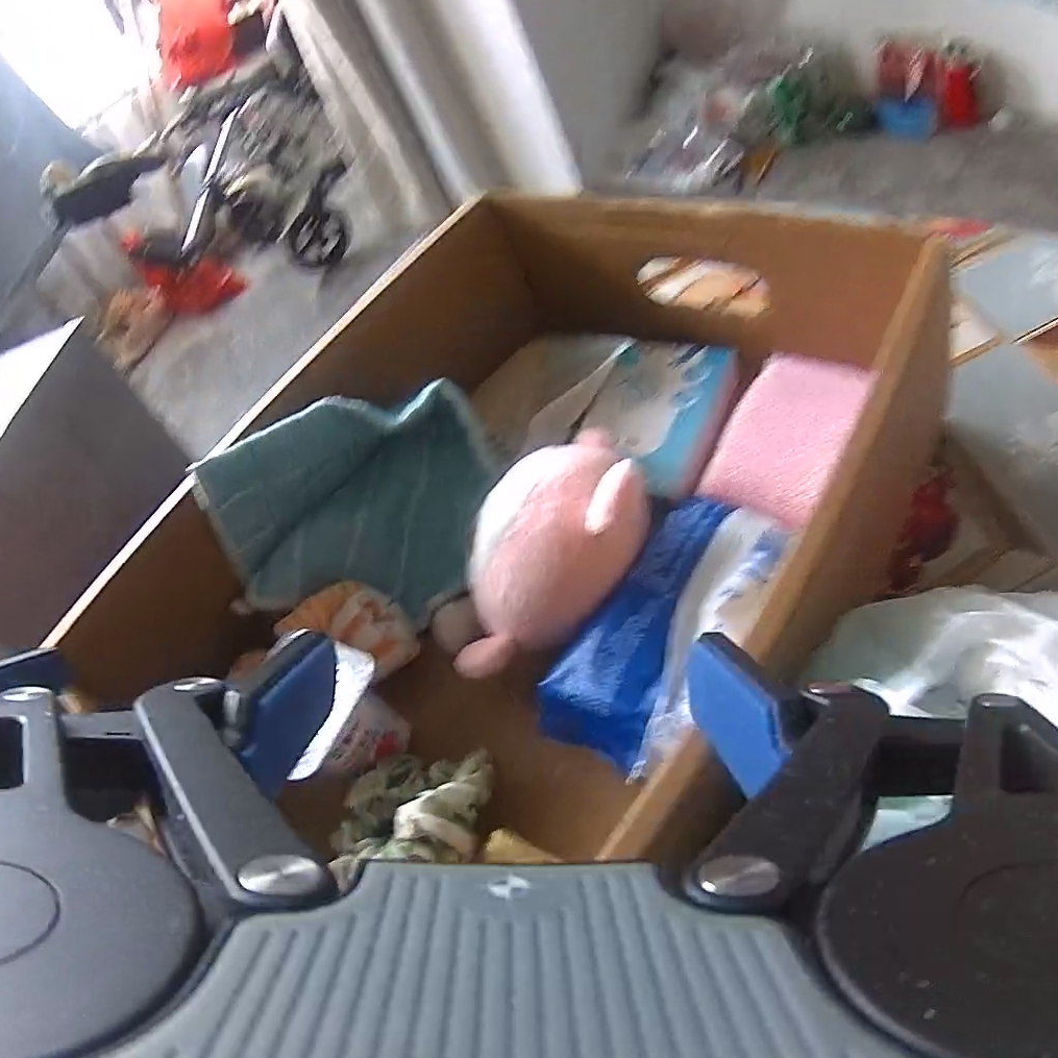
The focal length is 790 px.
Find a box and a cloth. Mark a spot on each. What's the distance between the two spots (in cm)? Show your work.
Box: pixel (49, 462), depth ≈ 114.4 cm
Cloth: pixel (350, 490), depth ≈ 42.0 cm
Difference in the image plane ≈ 68.0 cm
Depth difference = 114.4 - 42.0 = 72.4 cm
Distance = √(difference in the image plane² + depth difference²) = √(68.0² + 72.4²) = 99.3 cm
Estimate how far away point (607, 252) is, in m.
0.462
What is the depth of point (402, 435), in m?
0.417
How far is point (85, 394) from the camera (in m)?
1.235
